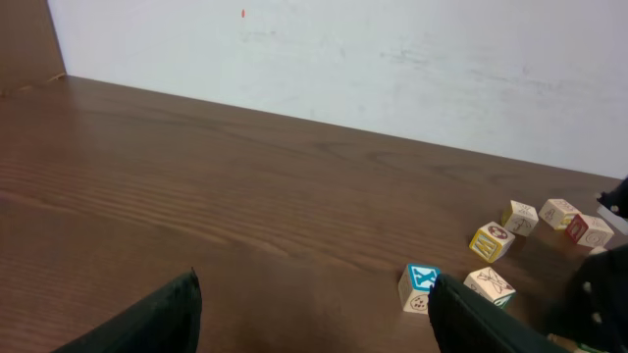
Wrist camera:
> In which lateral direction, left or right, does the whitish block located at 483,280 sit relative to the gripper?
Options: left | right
right
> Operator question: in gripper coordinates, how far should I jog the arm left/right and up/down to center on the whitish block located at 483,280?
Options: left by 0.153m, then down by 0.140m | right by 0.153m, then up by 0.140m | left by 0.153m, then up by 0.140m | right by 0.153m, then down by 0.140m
right by 0.153m, then down by 0.140m
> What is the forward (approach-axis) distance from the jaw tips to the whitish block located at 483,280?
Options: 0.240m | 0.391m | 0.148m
0.148m
